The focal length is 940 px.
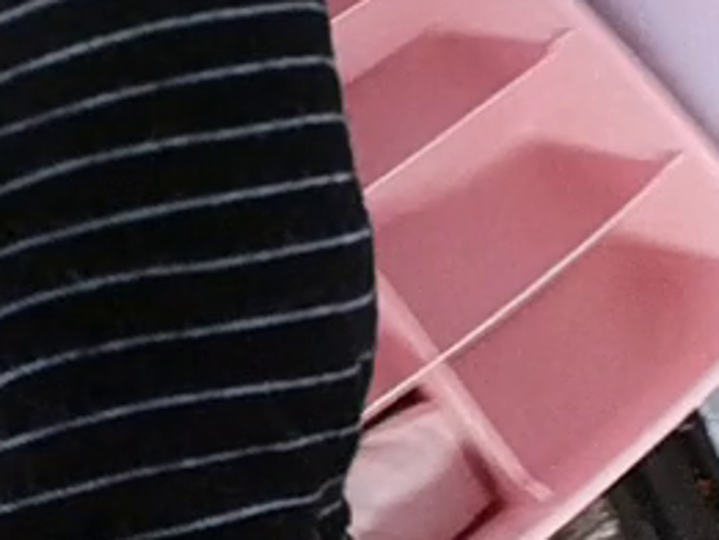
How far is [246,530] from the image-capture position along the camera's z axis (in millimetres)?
72

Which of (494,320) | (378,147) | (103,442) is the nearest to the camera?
(103,442)

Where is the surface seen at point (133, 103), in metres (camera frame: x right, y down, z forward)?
(-0.018, -0.013, 0.072)

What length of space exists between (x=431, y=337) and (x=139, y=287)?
0.862 ft

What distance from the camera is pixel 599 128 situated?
33.5cm

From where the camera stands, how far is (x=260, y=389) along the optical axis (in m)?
0.075

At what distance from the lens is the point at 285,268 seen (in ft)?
0.252

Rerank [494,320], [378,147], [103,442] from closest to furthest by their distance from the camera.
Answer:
[103,442], [494,320], [378,147]

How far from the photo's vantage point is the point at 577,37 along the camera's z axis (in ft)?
1.073

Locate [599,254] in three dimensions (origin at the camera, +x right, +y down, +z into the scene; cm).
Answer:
(8.8, -0.4, 34.1)

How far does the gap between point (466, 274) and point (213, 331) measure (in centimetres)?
27.1

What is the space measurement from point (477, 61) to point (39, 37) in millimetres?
300

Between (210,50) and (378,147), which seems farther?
(378,147)

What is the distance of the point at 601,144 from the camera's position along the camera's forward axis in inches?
13.25

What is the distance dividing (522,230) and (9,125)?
287 mm

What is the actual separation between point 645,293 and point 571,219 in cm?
3.8

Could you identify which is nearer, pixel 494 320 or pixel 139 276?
pixel 139 276

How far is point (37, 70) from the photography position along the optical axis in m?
0.069

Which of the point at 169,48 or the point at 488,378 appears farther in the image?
the point at 488,378

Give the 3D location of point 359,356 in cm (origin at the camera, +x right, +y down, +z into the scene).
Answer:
(0.0, 0.7, 7.9)

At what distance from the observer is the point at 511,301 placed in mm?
331

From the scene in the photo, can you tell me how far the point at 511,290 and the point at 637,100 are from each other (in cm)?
7.9

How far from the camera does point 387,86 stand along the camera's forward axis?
364 mm
